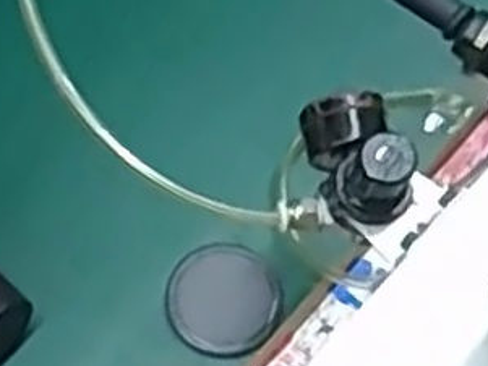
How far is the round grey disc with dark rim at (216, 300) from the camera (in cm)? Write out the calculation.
Edge pixels: (164, 300), (282, 300)
Actual span ≈ 5.4 cm
Apparent span = 282 − 164 = 118 px
Focal length ≈ 1040 px
Distance from the camera = focal length × actual span / apparent span = 1040 × 5.4 / 118 = 47.6 cm
